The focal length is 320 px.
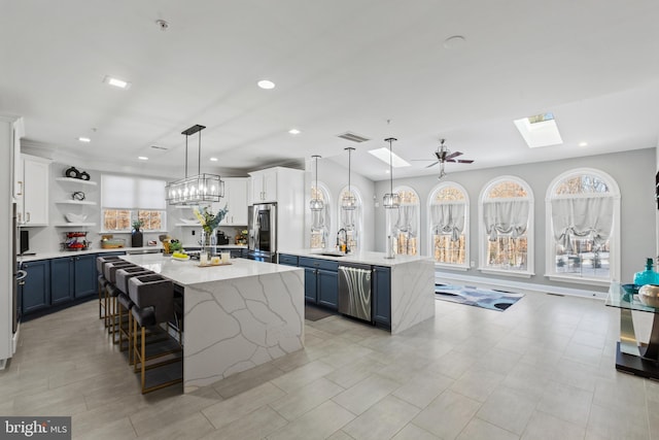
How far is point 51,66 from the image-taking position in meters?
2.58

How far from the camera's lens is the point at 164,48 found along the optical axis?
2336 mm

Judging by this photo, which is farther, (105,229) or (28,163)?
(105,229)

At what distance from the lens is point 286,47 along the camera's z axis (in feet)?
7.63

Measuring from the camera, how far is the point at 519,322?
452cm

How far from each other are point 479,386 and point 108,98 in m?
4.48

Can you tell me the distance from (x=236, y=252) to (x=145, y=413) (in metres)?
4.78

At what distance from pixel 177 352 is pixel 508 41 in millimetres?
4080

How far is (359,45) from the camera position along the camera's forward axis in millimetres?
2297

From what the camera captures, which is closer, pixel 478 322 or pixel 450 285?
pixel 478 322

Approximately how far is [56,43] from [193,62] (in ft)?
2.94

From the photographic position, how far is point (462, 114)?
372 cm

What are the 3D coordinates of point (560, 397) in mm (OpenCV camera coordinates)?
(1870, 1433, 2572)

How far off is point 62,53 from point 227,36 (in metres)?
1.31

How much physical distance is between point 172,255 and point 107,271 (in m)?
1.06

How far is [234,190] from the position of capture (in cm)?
724

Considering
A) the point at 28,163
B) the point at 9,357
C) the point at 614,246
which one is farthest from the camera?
the point at 614,246

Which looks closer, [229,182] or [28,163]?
[28,163]

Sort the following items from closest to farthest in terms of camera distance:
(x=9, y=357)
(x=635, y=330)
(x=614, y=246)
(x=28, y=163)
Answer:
1. (x=9, y=357)
2. (x=635, y=330)
3. (x=28, y=163)
4. (x=614, y=246)

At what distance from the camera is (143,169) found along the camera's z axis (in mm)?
6781

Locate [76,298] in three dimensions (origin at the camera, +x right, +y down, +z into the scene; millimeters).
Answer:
(-4223, 1307, 5312)

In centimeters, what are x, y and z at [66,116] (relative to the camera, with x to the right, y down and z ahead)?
(-314, -123, 379)

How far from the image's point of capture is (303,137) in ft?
15.7
